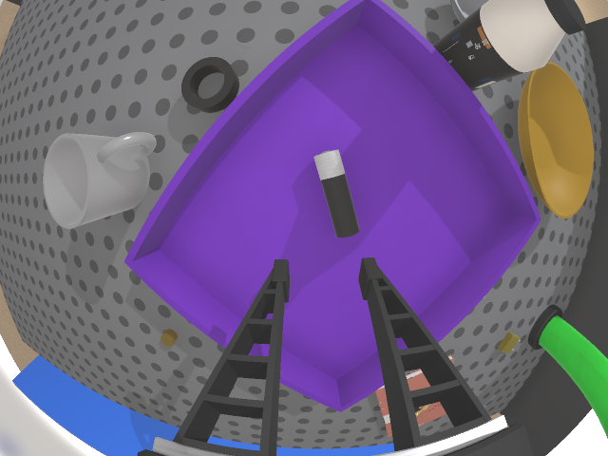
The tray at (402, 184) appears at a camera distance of 21 centimetres.
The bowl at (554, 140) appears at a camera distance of 19 centimetres.
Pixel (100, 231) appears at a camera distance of 22 centimetres.
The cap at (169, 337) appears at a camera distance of 23 centimetres.
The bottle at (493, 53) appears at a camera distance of 10 centimetres.
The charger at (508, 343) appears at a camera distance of 25 centimetres.
